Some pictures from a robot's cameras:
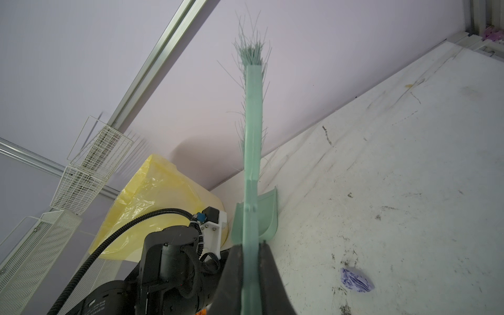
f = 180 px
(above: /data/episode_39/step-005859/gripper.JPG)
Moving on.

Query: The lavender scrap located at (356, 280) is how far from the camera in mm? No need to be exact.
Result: Estimated at 256mm.
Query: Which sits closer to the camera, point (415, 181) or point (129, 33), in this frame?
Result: Point (415, 181) is closer.
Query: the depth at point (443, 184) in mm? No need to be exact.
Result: Estimated at 254mm.
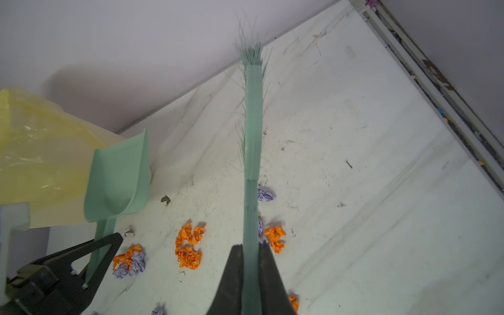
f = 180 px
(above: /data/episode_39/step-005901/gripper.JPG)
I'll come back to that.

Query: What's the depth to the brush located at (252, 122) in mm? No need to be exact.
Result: It's roughly 101mm from the lens.
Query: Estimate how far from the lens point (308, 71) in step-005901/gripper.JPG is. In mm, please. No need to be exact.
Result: 404mm.
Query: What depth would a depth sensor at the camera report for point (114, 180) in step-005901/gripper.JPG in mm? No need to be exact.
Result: The depth is 321mm.
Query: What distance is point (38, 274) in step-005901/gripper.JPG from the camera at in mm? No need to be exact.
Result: Depth: 180mm.
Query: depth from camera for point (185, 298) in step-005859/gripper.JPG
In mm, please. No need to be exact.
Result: The depth is 238mm.
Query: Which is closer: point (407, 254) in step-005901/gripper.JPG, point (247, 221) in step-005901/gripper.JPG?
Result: Point (247, 221) in step-005901/gripper.JPG, by the look of it.
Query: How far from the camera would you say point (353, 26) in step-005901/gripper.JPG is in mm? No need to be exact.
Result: Depth: 391mm.
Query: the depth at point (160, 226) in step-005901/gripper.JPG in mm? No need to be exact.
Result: It's roughly 444mm from the lens.
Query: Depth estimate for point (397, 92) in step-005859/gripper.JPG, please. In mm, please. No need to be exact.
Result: I'd say 376mm.
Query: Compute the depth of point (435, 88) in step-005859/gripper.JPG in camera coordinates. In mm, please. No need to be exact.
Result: Point (435, 88) in step-005859/gripper.JPG sits about 326mm away.
